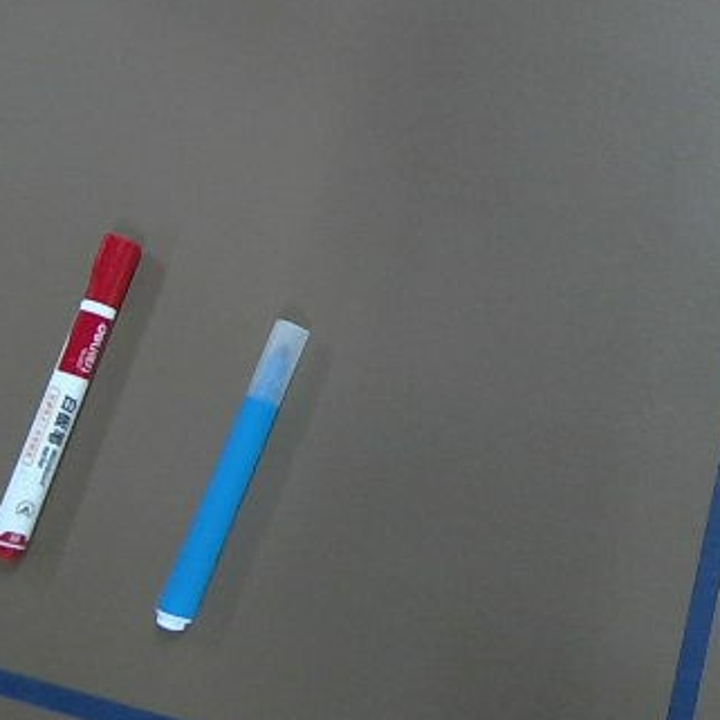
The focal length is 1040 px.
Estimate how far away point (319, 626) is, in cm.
42.0
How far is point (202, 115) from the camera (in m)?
0.479
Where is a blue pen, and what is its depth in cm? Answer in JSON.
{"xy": [247, 442], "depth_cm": 43.1}
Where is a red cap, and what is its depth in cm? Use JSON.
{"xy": [117, 259], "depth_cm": 45.5}
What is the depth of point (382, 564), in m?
0.423
